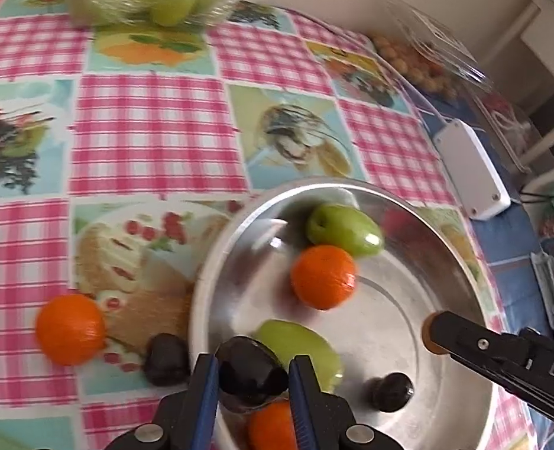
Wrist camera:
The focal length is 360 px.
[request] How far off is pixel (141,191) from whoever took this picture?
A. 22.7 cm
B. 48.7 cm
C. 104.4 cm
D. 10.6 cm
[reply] A
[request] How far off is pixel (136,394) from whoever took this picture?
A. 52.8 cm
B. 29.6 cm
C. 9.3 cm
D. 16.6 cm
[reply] D
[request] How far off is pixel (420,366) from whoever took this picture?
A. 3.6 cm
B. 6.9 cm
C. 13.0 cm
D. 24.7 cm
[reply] D
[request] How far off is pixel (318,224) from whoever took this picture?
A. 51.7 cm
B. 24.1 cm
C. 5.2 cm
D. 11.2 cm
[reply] B
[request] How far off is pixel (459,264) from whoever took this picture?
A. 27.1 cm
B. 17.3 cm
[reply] A
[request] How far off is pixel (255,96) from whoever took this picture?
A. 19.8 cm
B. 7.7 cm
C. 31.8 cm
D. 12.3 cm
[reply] C
